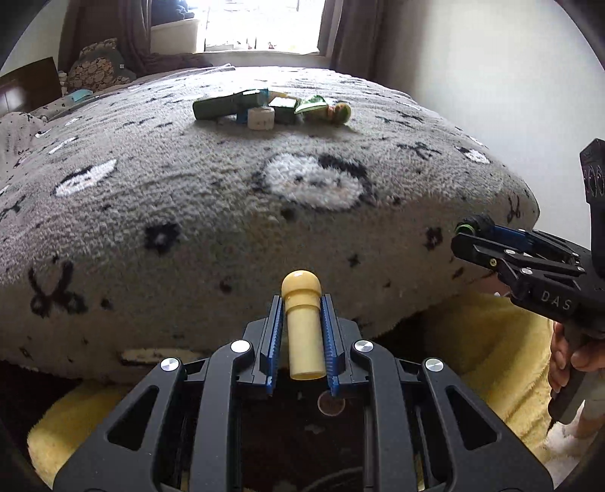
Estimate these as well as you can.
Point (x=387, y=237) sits 19 cm from the camera.
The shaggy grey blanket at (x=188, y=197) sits 16 cm from the camera.
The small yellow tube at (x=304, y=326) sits 10 cm from the camera.
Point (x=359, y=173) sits 20 cm from the camera.
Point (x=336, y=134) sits 27 cm from the camera.
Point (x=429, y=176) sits 23 cm from the camera.
